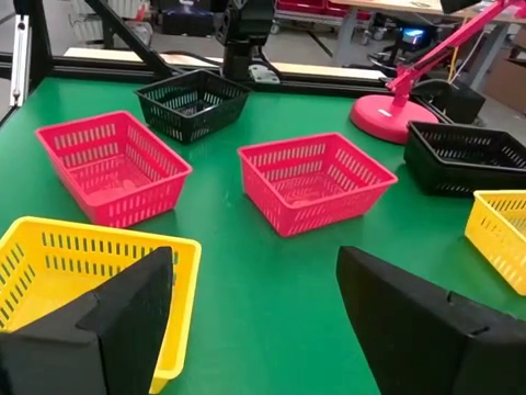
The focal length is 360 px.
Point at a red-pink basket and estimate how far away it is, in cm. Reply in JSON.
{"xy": [315, 182], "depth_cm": 46.3}
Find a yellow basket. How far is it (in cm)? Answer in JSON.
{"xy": [512, 228], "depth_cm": 34.1}
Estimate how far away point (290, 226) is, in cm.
36.6
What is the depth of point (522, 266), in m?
0.336
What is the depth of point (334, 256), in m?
0.368
